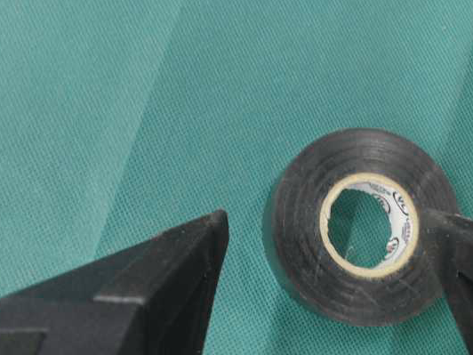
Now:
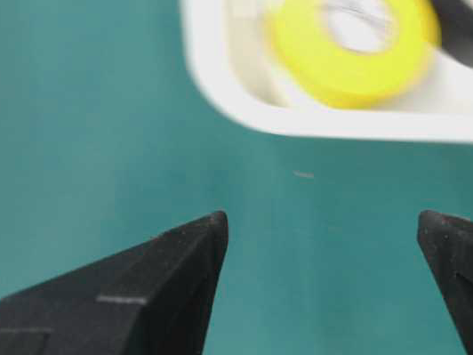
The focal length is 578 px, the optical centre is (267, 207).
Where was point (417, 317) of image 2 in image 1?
out of view
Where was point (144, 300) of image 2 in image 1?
on the gripper
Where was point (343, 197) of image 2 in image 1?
out of view
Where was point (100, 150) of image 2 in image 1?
out of view
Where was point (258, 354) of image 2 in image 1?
out of view
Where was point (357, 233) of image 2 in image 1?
out of view
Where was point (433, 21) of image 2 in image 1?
out of view
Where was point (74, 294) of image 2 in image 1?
on the gripper
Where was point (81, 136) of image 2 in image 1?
out of view
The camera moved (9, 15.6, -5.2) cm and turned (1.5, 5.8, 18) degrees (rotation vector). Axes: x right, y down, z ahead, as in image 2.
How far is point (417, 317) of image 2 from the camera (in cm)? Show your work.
Same point in image 1: out of view, so can't triangulate
Depth ≈ 25.8 cm
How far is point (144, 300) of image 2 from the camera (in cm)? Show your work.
Same point in image 1: it moves with the camera, so can't triangulate
Depth ≈ 8.4 cm
